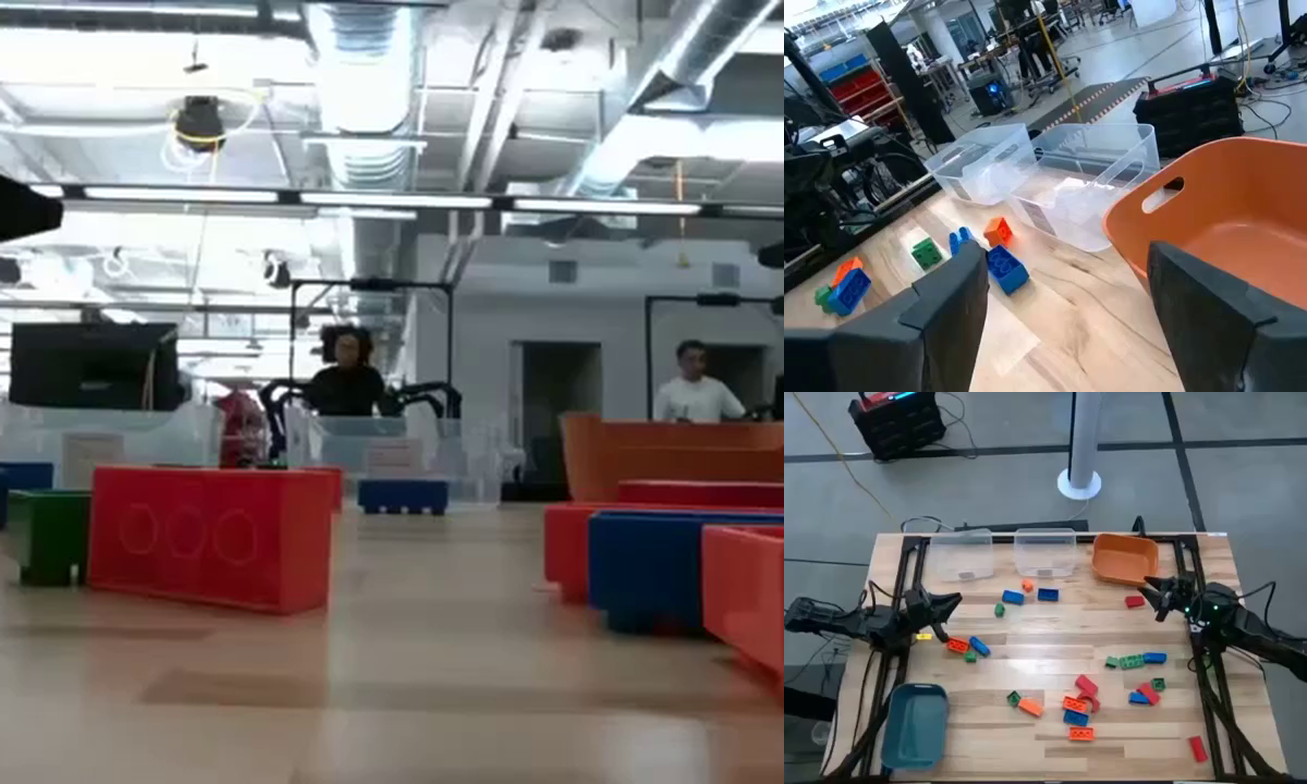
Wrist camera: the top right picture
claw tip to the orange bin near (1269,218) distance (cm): 26.5
